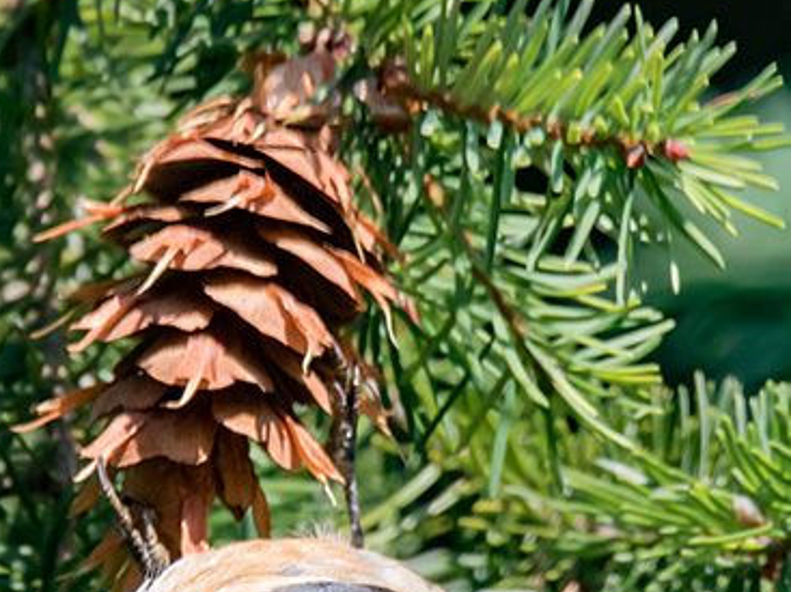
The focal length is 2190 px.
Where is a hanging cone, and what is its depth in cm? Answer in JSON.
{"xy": [229, 308], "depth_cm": 24.9}
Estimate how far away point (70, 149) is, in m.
0.306
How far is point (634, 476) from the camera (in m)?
0.296
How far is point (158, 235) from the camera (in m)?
0.252
